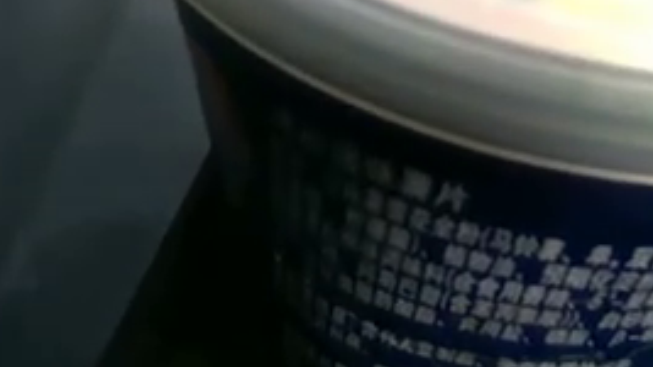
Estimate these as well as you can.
1. Estimate depth: the spot at pixel (130, 214).
0.264 metres
2. What is the distance between the camera and the spot at pixel (52, 69)?
0.298 metres
3. camera to the spot at pixel (28, 74) distance pls
0.297 metres
4. the depth at the spot at pixel (20, 189)?
0.270 metres
5. Find out if the spot at pixel (59, 292) is farther than 0.2 metres from the camera
Yep
6. I'd like to know the distance between the spot at pixel (59, 292) and the spot at pixel (130, 214).
0.032 metres
